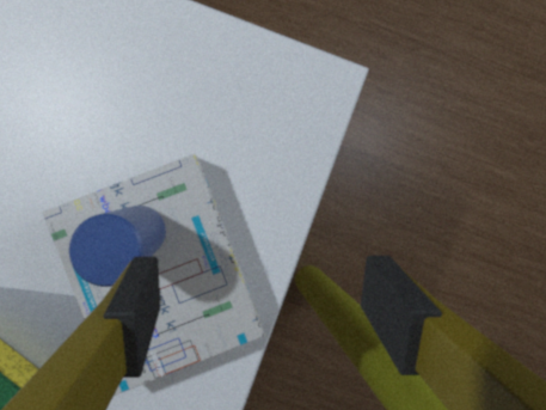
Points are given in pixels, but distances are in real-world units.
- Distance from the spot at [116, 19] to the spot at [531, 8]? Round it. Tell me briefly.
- Roughly 56 in in a straight line.
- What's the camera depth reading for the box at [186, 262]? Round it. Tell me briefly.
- 10 in, roughly.
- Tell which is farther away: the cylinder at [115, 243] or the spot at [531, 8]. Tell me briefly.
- the spot at [531, 8]
